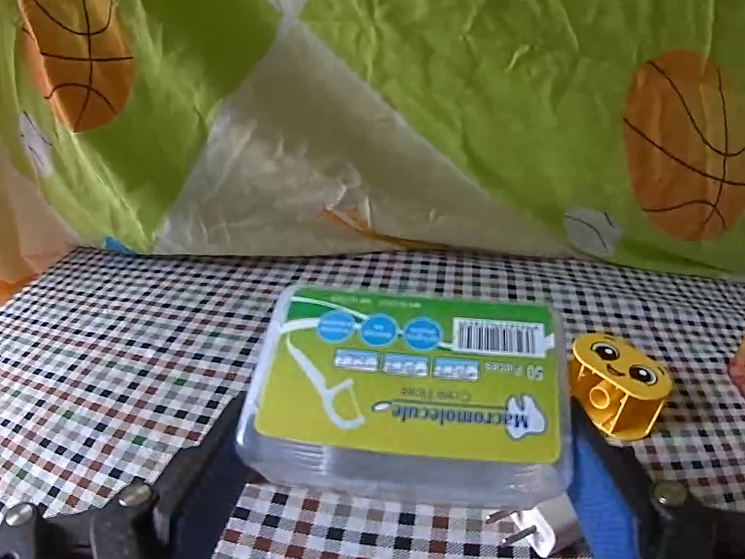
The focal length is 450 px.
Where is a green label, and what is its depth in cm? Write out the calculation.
Location: (401, 375)
Endpoints: (270, 365), (558, 386)
Apparent size = √((558 - 270)² + (386 - 365)²) = 289 px
Physical size ≈ 7.0 cm
Distance = focal length · physical size / apparent size = 450 · 7.0 / 289 = 10.9 cm
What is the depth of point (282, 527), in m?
0.163
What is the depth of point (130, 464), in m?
0.177
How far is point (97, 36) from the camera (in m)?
0.252
